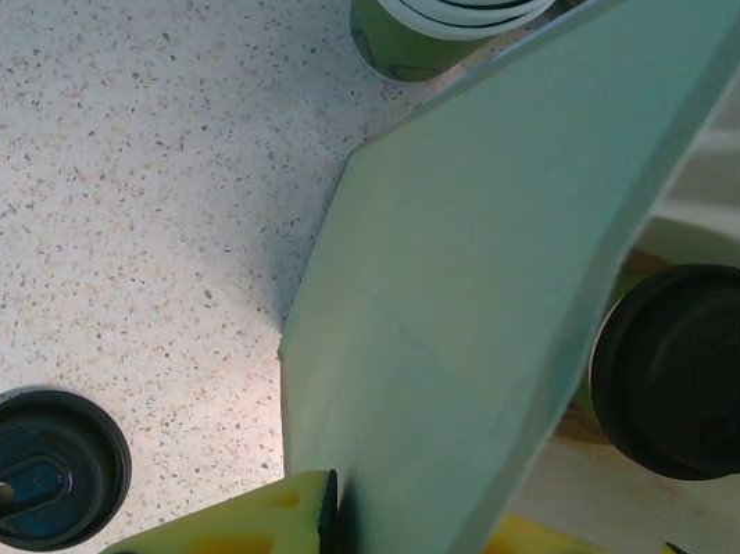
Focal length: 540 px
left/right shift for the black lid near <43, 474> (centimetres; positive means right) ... -16.6
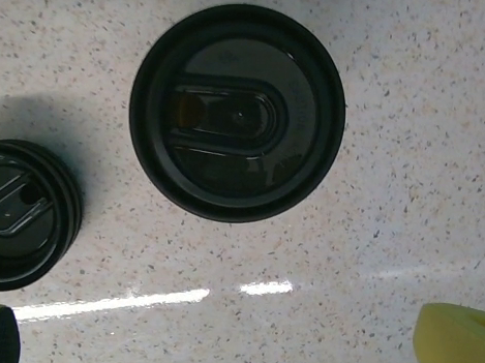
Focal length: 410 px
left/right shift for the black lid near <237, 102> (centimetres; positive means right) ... 1.0
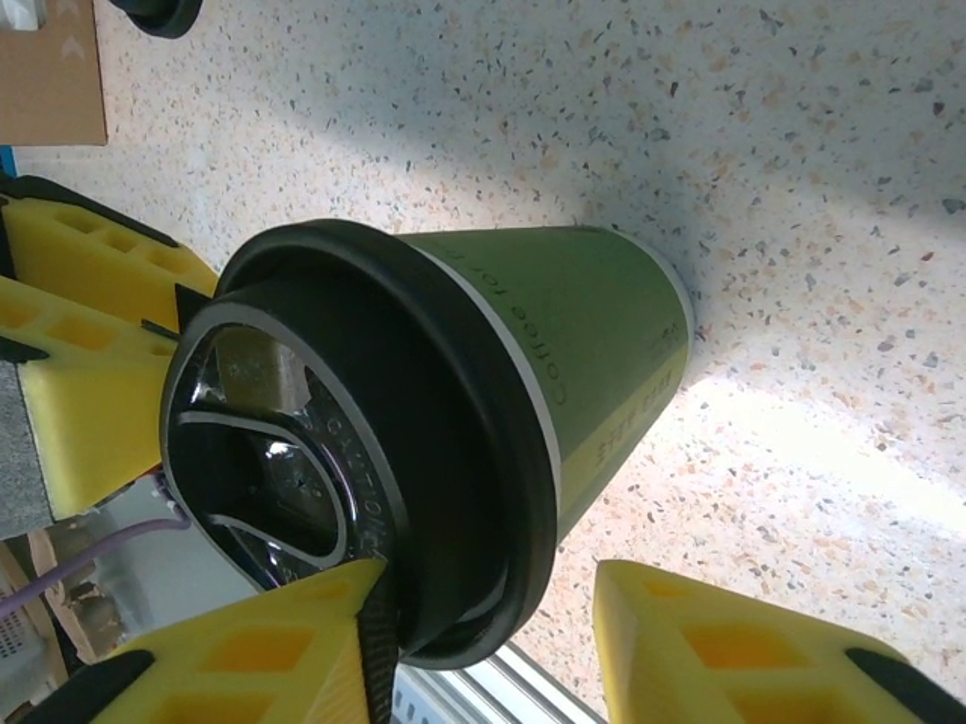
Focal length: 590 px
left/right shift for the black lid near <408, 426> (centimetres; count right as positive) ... -1.2
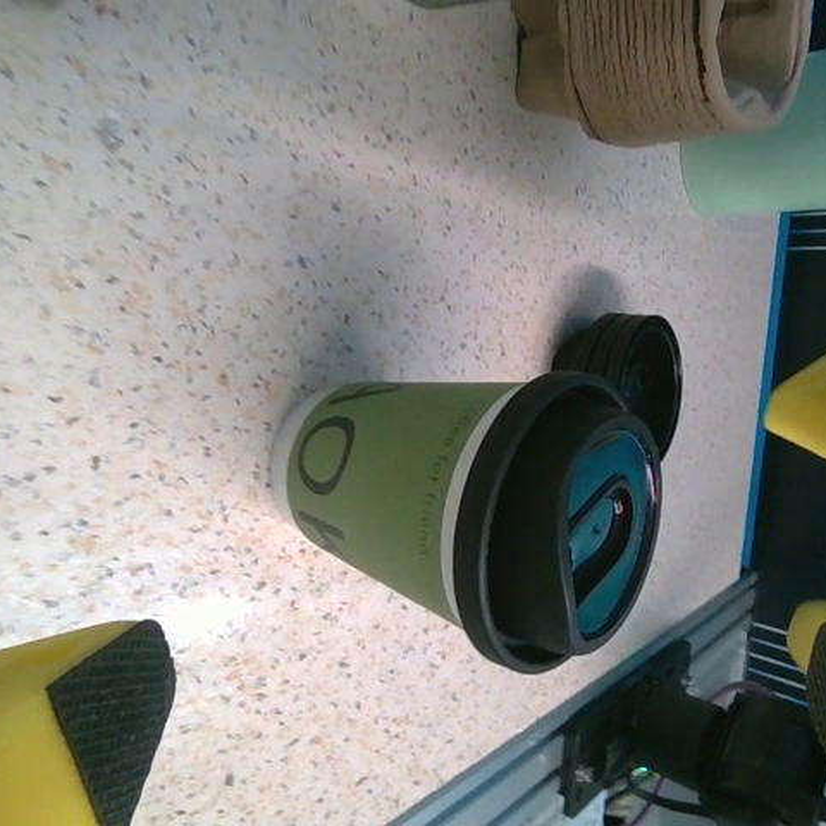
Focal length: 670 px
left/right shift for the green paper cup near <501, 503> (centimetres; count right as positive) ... 0.3
